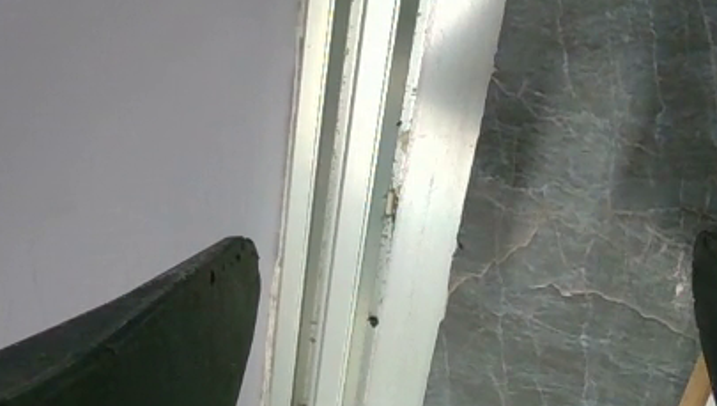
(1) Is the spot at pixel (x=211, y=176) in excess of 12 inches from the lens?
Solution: no
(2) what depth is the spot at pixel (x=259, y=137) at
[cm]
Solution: Around 25.2 centimetres.
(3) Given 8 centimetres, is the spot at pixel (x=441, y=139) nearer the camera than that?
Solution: no
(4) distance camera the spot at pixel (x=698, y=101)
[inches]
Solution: Approximately 5.3 inches.
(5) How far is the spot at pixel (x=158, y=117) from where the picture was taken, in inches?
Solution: Roughly 8.4 inches from the viewpoint.
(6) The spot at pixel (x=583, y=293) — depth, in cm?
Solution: It's about 16.3 centimetres away.
